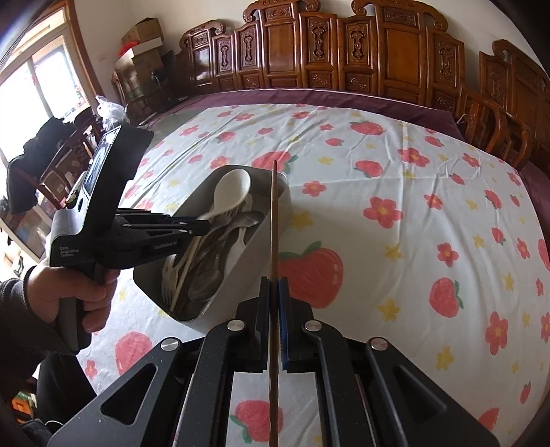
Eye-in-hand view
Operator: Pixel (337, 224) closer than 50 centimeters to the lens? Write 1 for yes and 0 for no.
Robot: 1
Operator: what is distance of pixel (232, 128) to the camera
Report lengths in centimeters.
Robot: Somewhere near 50.4 centimeters.
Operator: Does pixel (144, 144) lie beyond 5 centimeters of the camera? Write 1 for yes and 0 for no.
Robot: 1
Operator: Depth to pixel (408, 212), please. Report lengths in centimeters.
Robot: The camera is 25.3 centimeters from pixel (408, 212).
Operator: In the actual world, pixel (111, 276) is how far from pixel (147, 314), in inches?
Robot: My estimate is 5.2 inches.
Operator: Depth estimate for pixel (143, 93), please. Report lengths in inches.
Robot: Close to 48.4 inches.
